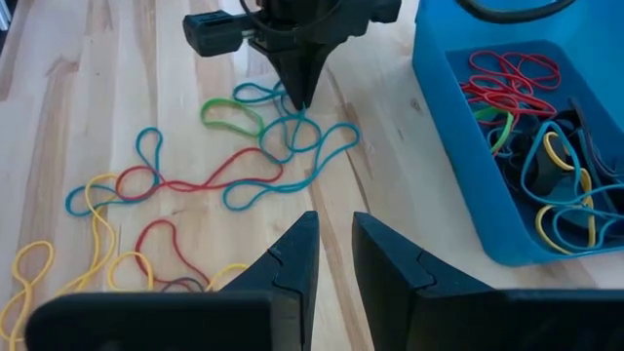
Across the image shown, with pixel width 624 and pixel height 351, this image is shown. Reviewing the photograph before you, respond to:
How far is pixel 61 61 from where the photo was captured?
0.37 m

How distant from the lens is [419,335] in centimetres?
5.9

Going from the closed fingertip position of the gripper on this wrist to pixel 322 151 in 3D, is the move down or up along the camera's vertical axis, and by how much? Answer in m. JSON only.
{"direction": "up", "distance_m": 0.039}

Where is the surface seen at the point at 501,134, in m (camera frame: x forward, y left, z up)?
(0.264, -0.160, 0.033)

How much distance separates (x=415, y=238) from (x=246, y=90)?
0.737 ft

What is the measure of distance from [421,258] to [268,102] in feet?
0.93

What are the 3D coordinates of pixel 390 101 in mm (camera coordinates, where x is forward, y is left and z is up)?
(325, -82, 74)

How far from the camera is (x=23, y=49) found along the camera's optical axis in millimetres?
387

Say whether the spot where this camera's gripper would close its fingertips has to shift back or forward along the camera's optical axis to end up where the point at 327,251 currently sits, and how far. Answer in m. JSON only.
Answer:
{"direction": "forward", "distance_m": 0.146}

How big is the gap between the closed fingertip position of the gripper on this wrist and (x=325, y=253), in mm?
152

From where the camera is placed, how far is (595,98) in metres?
0.31

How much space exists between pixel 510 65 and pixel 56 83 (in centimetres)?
50.0

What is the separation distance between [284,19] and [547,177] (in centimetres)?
24.0

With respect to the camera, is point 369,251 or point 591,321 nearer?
point 591,321

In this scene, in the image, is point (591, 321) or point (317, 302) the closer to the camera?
point (591, 321)

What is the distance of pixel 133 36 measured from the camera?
1.276 ft

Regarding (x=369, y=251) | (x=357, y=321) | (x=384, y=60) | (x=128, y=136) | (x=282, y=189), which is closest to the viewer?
(x=369, y=251)

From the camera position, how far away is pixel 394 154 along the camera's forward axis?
29.5 centimetres

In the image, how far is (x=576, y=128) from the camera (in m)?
0.26

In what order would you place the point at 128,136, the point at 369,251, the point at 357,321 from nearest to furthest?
the point at 369,251, the point at 357,321, the point at 128,136

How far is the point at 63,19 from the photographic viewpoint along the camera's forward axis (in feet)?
1.35

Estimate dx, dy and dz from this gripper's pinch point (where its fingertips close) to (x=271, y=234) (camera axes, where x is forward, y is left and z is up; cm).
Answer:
(15.4, 4.3, -3.2)

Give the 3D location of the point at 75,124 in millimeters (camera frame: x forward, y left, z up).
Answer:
(327, 244, 51)

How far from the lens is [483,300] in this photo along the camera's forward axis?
42 mm

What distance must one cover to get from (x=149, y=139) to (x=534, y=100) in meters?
0.38

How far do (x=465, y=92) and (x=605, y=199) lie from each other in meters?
0.15

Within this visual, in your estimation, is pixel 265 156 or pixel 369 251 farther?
pixel 265 156
